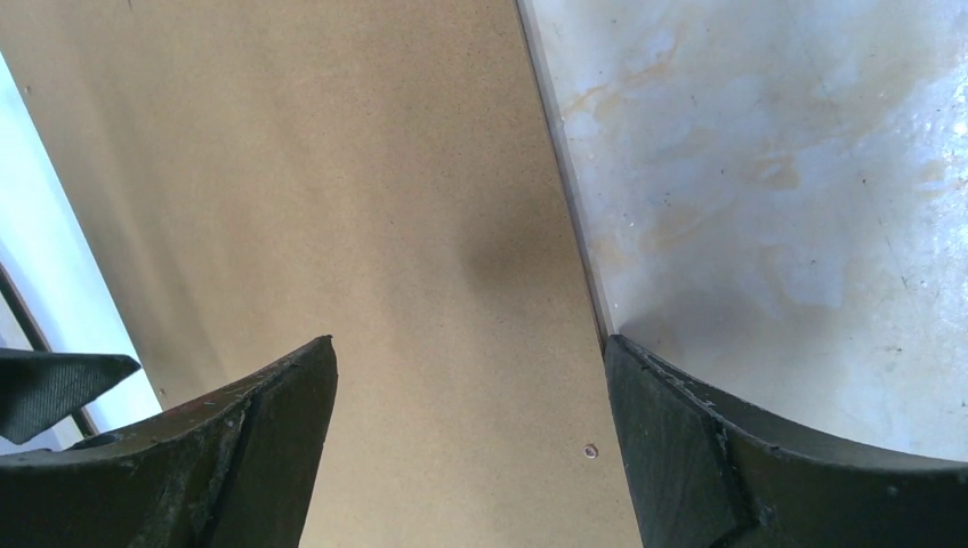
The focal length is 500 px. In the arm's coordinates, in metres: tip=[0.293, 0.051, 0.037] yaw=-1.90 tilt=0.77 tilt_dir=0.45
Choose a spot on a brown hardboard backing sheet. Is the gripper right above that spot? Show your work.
Brown hardboard backing sheet: at (297, 143)
Going straight down, the gripper lands at: (511, 317)
Error right in the picture ≈ -0.096 m
Error up in the picture ≈ 0.052 m
Picture right, in the arm's axes = (cos(yaw), sin(yaw)) = (cos(-1.90), sin(-1.90)) = (-0.323, -0.946)
Picture up, in the arm's axes = (-sin(yaw), cos(yaw)) = (0.946, -0.323)
Move = error right × picture right + error up × picture up = -0.096 × (-0.323, -0.946) + 0.052 × (0.946, -0.323) = (0.080, 0.074) m
New position = tip + move = (0.293, 0.051) + (0.080, 0.074) = (0.373, 0.125) m
Length of the move = √(0.080² + 0.074²) = 0.109 m
Lined up (within 0.02 m)? 0.109 ≥ 0.02, so no
